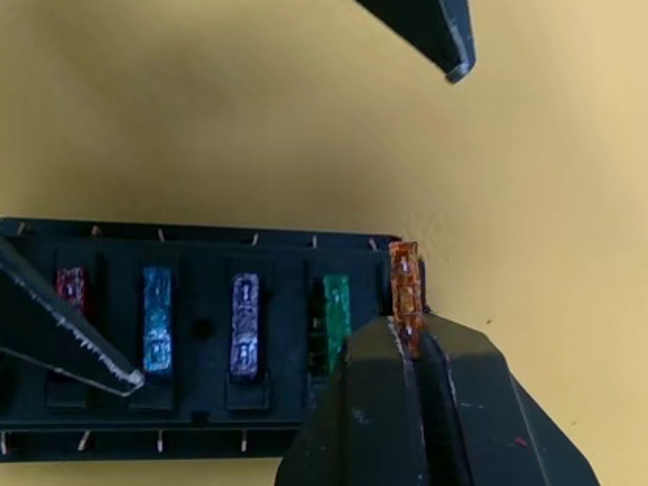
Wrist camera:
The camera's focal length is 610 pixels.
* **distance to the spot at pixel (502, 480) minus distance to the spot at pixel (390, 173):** -10.3 cm
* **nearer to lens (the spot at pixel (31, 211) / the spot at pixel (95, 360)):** The spot at pixel (95, 360)
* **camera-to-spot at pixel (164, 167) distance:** 15.2 cm
